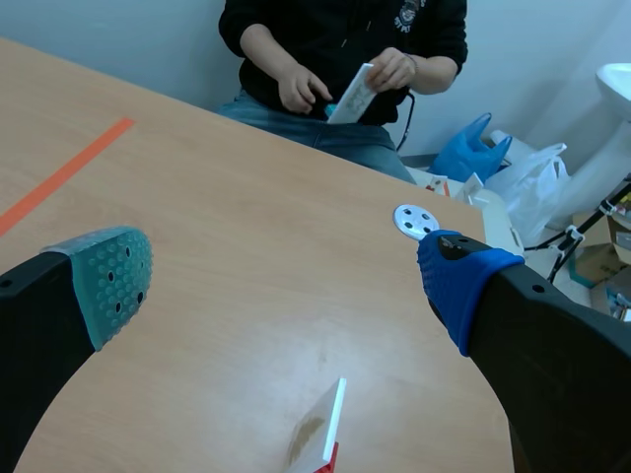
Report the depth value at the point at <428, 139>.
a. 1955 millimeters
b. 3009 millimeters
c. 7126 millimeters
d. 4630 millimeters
a
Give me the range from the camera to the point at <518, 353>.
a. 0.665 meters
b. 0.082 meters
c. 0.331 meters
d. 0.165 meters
b
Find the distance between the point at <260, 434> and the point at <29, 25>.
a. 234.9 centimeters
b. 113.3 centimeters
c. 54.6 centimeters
b
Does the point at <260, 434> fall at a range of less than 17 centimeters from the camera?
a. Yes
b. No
b
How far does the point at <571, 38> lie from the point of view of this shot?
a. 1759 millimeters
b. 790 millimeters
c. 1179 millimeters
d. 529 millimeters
a
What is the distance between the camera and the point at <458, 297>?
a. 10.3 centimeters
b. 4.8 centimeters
a
